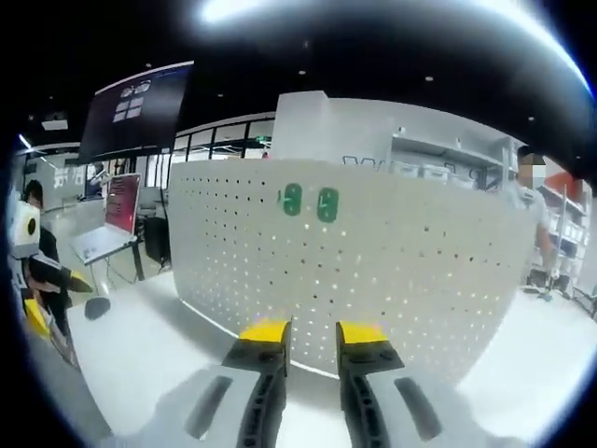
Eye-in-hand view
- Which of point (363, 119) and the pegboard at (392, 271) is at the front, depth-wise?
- the pegboard at (392, 271)
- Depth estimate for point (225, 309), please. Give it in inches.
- 14.4 in
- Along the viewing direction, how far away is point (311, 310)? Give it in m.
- 0.290 m
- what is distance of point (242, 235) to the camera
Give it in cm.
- 31.3 cm
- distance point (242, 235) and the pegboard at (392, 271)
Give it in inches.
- 9.2 in
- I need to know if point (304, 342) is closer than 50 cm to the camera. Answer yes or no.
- yes
